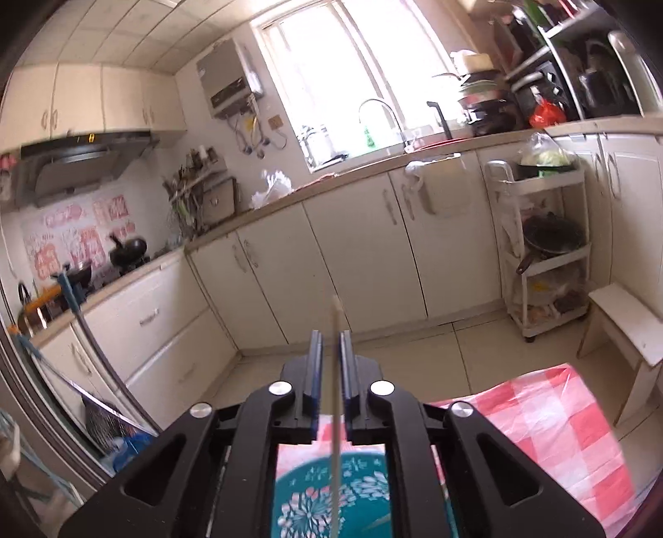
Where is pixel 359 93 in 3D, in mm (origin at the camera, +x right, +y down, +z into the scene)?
(173, -1165, 1300)

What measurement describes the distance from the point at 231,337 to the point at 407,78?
1991mm

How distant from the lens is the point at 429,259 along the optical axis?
3.313 feet

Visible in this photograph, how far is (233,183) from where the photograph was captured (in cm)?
156.9

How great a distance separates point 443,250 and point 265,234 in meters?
0.786

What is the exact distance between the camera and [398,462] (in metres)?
0.050

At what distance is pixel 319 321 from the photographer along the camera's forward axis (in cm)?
126.5

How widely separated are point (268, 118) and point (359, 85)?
0.629m

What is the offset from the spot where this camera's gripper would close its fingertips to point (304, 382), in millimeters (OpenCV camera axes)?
(-11, 1, -44)

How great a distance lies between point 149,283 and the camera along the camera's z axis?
100.3cm

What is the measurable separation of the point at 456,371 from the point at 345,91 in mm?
1666

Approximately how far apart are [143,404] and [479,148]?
1.760 m

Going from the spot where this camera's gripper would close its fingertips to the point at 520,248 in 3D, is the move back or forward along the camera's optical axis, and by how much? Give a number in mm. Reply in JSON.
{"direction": "forward", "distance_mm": 558}

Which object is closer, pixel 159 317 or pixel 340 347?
pixel 340 347

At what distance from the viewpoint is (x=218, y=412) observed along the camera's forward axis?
69 mm

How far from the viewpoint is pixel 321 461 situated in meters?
0.153

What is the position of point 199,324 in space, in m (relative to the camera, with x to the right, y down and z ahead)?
(-0.733, 0.261, 1.255)

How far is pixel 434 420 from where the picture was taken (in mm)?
69

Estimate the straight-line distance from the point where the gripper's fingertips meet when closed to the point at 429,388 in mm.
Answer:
882

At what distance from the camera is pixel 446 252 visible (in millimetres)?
978

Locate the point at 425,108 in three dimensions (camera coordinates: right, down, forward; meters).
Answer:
(0.583, -1.053, 1.252)

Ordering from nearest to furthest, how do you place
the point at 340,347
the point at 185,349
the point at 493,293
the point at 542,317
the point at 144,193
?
the point at 340,347
the point at 542,317
the point at 493,293
the point at 185,349
the point at 144,193

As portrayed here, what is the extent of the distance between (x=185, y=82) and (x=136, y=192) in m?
0.982

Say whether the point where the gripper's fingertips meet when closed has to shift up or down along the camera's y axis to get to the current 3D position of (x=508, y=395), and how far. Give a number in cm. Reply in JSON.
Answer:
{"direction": "down", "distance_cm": 12.5}

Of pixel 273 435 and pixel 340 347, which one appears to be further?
pixel 340 347

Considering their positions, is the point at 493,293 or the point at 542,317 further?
the point at 493,293

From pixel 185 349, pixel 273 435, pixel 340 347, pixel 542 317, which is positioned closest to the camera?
pixel 273 435
